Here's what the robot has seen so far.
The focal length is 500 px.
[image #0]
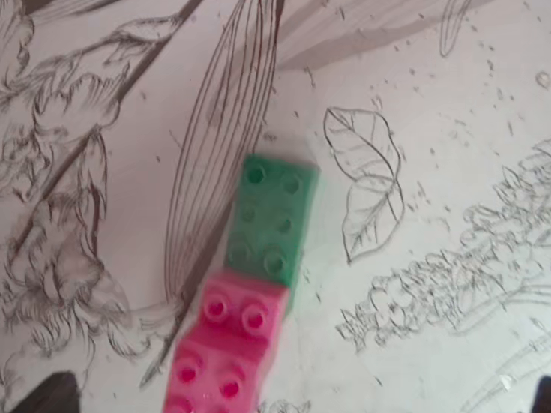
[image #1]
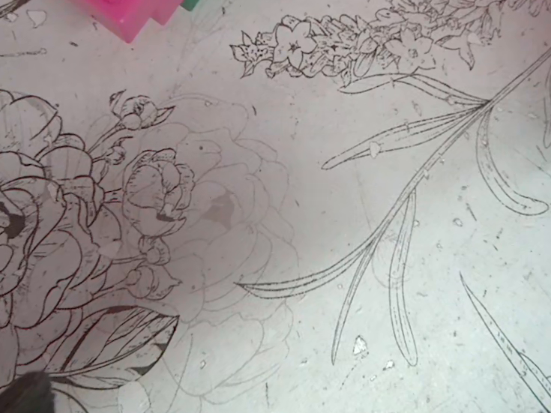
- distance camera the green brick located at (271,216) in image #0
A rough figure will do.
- 22 cm
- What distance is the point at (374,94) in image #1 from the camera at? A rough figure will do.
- 22 cm
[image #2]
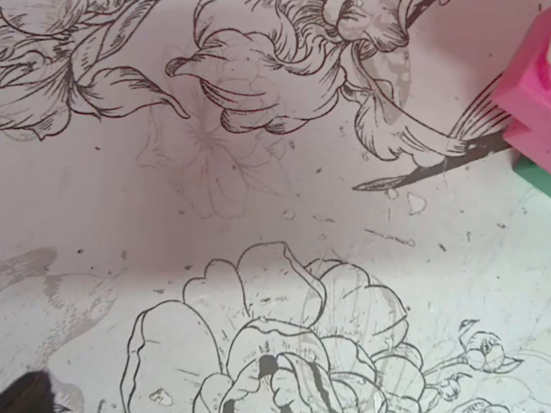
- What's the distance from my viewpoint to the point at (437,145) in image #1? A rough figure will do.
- 22 cm
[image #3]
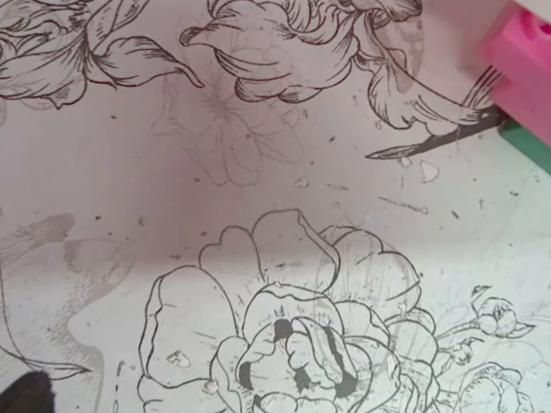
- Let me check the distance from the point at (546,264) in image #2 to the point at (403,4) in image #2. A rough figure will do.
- 11 cm
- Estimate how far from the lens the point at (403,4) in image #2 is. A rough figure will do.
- 19 cm
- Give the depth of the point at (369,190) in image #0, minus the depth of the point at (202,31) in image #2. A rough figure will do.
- 4 cm
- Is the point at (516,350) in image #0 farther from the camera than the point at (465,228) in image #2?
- Yep
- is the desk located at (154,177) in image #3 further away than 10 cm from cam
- Yep
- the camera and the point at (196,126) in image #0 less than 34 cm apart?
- Yep
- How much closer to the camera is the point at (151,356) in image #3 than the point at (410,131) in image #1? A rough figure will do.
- 3 cm
